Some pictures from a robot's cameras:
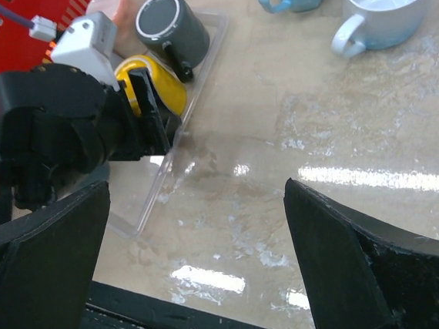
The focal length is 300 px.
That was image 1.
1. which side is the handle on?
right
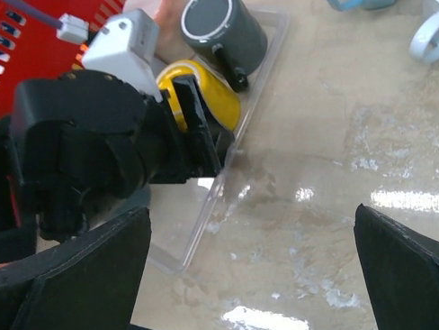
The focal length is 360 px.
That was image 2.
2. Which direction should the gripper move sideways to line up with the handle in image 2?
right
